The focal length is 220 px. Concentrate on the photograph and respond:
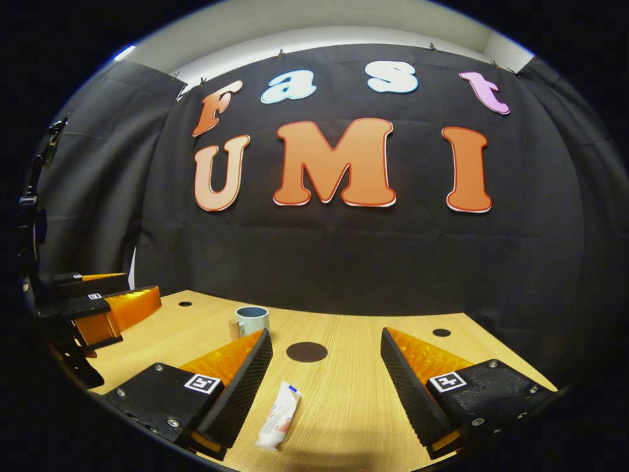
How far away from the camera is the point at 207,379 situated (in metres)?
0.065

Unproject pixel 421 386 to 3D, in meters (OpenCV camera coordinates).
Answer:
(0.047, 0.077, 0.061)

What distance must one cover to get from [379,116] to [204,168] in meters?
0.677

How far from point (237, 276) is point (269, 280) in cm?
13.5

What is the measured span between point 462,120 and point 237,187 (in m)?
0.776

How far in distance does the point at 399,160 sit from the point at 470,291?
48.1cm

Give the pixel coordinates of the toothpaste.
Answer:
(278, 425)

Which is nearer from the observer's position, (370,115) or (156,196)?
(370,115)

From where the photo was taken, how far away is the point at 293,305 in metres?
0.648

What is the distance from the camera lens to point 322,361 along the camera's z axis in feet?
1.148

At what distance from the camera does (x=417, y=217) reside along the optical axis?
1.660 feet

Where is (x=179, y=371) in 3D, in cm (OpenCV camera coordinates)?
(-6.9, 7.5, 6.5)

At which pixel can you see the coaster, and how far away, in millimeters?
(306, 352), 385 millimeters

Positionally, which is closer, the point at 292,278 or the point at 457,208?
the point at 457,208

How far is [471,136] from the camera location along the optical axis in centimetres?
41.6

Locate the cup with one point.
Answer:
(251,320)

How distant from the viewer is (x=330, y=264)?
59.8 centimetres

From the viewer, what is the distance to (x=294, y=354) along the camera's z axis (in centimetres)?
37.2

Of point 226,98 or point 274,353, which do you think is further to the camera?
point 226,98

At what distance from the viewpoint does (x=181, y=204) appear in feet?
2.569
